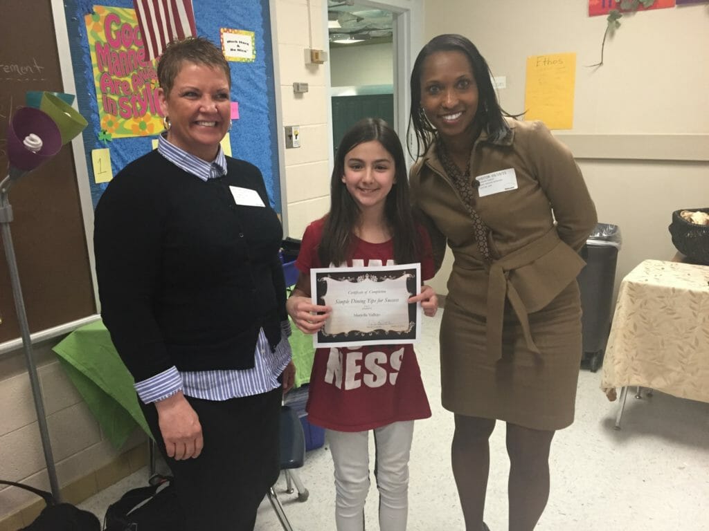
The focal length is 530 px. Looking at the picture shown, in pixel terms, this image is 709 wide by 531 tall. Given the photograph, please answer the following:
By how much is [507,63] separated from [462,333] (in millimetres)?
2758

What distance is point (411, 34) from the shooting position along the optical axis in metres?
3.88

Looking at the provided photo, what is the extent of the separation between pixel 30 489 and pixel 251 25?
2164 mm

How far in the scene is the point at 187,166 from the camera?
115cm

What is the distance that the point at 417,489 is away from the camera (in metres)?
2.16

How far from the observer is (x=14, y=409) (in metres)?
1.88

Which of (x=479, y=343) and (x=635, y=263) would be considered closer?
(x=479, y=343)

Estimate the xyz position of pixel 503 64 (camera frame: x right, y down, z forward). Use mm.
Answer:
(1026, -1389, 3664)

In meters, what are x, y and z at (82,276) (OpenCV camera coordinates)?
(-1.02, 0.04, 1.99)

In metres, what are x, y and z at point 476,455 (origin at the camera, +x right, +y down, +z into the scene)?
(0.37, 0.58, 1.62)

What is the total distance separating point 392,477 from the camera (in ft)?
4.73

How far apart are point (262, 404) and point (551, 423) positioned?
79 centimetres

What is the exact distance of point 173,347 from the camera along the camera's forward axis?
1154mm

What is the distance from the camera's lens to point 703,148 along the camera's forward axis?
305cm

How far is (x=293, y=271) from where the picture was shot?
7.39ft

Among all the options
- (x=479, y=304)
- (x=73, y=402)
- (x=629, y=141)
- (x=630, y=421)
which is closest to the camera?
(x=479, y=304)

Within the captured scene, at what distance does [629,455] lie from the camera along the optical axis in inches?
92.7

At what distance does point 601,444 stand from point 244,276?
2014mm

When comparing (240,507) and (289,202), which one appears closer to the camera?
(240,507)

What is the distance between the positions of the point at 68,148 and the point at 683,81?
3.21 meters

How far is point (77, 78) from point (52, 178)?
1.26 feet

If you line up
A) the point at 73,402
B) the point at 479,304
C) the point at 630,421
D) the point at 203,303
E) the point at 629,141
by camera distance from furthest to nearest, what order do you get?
the point at 629,141, the point at 630,421, the point at 73,402, the point at 479,304, the point at 203,303

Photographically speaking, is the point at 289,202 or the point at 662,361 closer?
the point at 662,361
